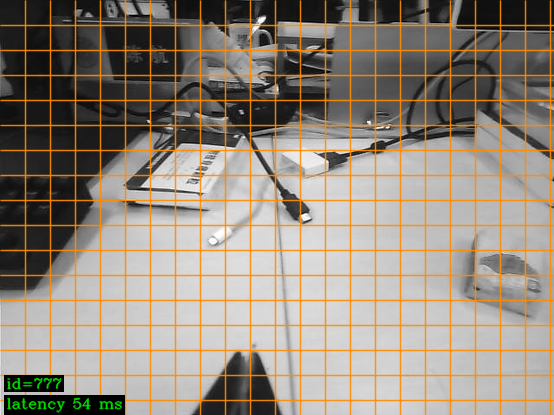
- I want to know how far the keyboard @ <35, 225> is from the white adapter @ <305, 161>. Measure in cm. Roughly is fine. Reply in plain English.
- ~31 cm
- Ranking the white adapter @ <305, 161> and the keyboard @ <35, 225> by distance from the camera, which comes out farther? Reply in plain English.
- The white adapter is more distant.
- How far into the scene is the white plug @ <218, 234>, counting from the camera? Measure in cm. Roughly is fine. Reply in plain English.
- Somewhere near 38 cm.
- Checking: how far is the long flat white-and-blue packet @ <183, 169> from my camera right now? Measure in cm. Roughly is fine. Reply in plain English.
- It's 47 cm away.
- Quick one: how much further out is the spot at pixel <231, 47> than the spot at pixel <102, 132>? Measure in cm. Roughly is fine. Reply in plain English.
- Around 11 cm deeper.
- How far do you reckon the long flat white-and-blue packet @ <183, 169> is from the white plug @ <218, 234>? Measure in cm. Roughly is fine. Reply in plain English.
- Roughly 12 cm.
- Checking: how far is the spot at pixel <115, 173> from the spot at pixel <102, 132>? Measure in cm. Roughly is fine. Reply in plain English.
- Roughly 12 cm.
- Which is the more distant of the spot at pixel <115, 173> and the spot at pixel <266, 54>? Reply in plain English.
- That would be the spot at pixel <266, 54>.
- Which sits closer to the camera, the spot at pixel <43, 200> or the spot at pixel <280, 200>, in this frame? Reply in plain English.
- The nearer one is the spot at pixel <43, 200>.
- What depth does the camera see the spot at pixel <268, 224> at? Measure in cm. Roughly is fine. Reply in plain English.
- Roughly 41 cm from the viewpoint.
